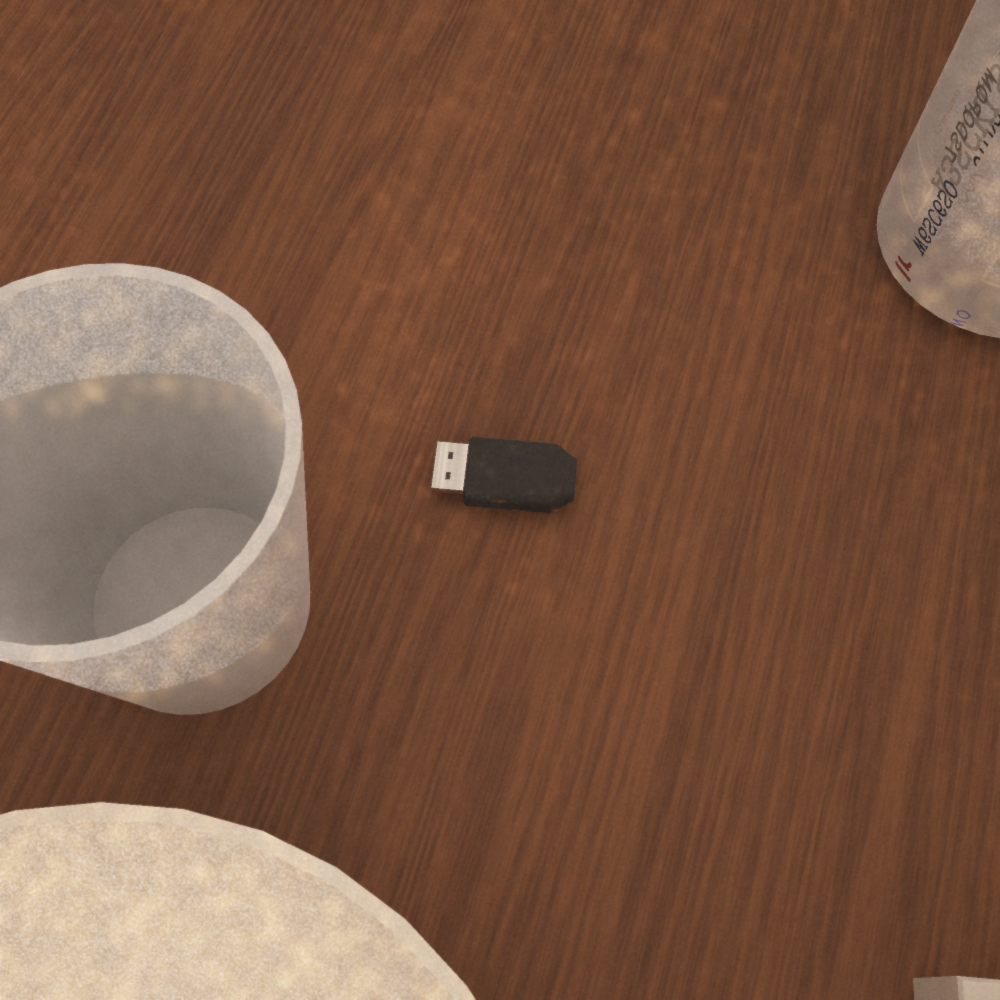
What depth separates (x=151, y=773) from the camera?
27.6 cm

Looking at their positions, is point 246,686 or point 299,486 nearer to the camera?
point 299,486

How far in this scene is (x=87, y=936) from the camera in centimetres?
24.1

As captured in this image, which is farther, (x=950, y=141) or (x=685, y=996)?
(x=950, y=141)

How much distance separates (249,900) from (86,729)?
7.5 centimetres

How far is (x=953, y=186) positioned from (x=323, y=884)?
23.0 cm

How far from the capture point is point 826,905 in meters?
0.264

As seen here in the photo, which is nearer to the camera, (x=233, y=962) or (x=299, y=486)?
(x=299, y=486)

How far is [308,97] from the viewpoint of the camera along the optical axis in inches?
14.40

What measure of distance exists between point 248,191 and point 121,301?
0.427 feet

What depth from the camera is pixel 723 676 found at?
28.6cm

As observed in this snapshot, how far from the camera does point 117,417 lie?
0.263 metres

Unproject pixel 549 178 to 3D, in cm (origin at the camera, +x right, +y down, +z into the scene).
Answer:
(1.6, -10.2, 35.2)

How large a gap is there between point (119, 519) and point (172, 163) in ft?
0.424

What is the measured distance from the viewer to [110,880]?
23.4 centimetres

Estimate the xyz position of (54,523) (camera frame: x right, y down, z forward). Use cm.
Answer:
(-10.8, 0.6, 26.9)

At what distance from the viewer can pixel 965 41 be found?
274 millimetres
